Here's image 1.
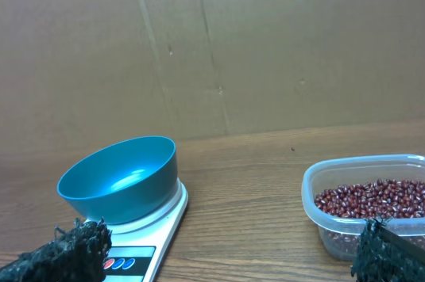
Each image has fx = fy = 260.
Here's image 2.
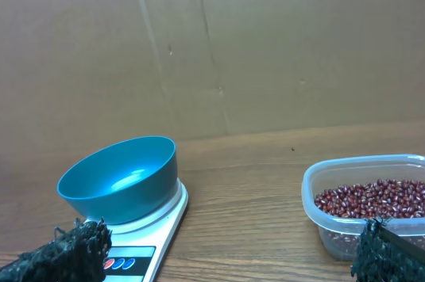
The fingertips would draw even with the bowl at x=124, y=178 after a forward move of 304 millimeters.
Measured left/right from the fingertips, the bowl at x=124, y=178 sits 195 millimeters to the left.
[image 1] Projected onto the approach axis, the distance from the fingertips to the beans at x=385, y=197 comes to 177 millimeters.
